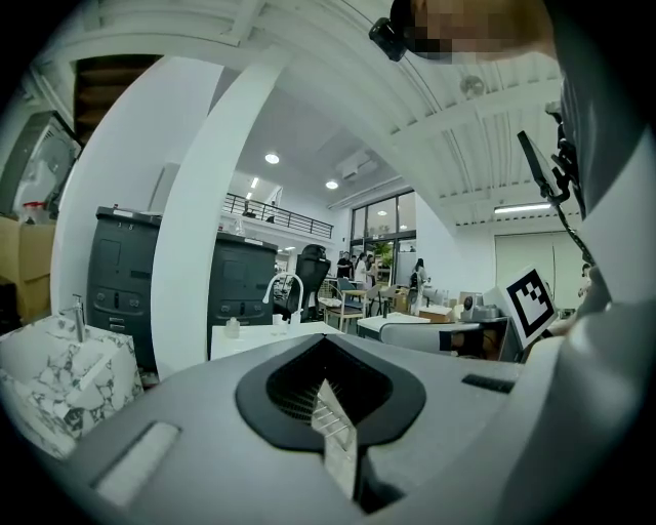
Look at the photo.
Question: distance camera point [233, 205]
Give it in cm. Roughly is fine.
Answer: 477 cm

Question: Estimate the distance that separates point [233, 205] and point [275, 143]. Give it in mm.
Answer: 2533 mm

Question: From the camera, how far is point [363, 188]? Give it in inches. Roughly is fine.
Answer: 251 in

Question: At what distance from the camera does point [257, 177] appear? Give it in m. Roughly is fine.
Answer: 5.16 m

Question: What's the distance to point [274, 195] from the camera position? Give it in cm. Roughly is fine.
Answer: 601 cm

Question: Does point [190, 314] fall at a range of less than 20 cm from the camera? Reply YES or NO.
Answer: NO

